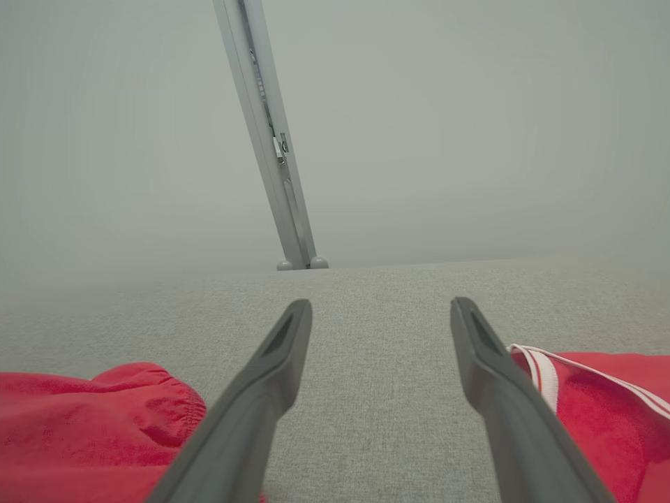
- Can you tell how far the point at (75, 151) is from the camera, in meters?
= 0.778
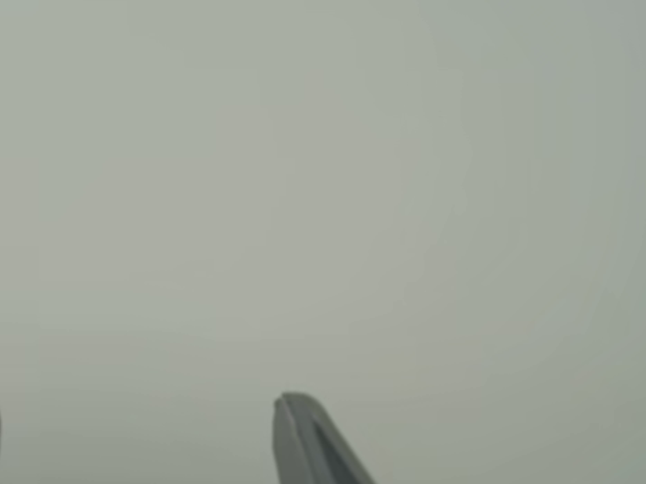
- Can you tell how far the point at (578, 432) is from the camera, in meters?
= 0.744
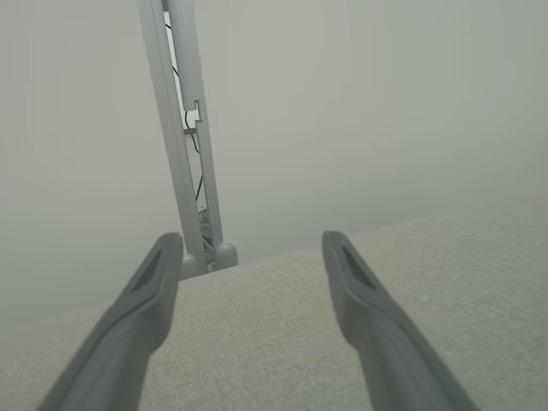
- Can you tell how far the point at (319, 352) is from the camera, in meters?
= 0.242
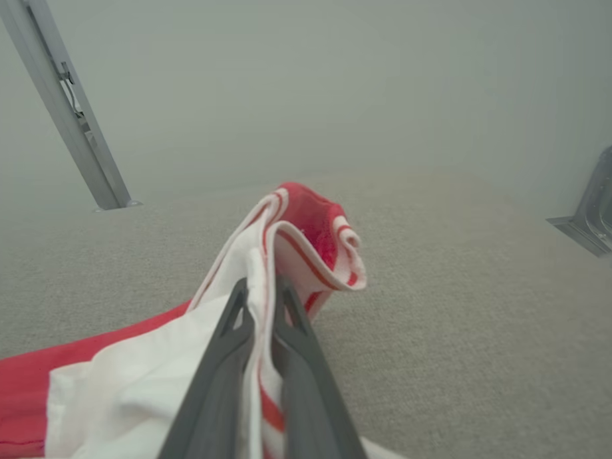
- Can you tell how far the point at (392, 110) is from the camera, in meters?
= 0.621
